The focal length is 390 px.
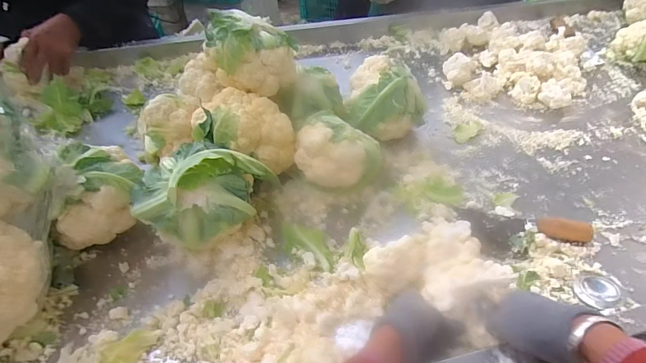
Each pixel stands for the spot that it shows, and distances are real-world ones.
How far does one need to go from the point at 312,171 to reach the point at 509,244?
0.349m

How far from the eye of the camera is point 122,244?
66.1 cm

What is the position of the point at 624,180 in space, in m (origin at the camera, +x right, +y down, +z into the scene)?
(0.590, -0.001, 0.739)

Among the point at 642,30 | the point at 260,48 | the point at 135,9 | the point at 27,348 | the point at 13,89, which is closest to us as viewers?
the point at 27,348

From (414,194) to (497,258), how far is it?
0.604 ft

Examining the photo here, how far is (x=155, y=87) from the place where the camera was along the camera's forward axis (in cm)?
101.3

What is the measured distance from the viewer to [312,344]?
0.486 metres

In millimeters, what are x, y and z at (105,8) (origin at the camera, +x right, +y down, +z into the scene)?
(-711, -566, 1320)

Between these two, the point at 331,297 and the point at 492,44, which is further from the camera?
the point at 492,44

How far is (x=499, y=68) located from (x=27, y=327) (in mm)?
1115

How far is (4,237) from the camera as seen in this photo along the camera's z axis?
19.61 inches

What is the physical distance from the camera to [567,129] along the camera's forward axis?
2.815ft

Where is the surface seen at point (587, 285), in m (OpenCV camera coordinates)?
(0.386, 0.151, 0.550)

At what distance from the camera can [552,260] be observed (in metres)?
0.588

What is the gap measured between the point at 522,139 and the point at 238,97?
23.88 inches

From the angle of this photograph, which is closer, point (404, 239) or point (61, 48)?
point (404, 239)

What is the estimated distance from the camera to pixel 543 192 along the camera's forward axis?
0.725 metres

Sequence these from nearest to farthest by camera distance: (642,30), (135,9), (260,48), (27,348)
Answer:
(27,348) < (260,48) < (642,30) < (135,9)

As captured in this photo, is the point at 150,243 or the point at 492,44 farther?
the point at 492,44

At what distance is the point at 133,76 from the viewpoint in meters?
1.040

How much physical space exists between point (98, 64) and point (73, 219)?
61.5cm

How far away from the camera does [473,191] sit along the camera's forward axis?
72.5 cm

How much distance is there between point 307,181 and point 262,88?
0.179 metres
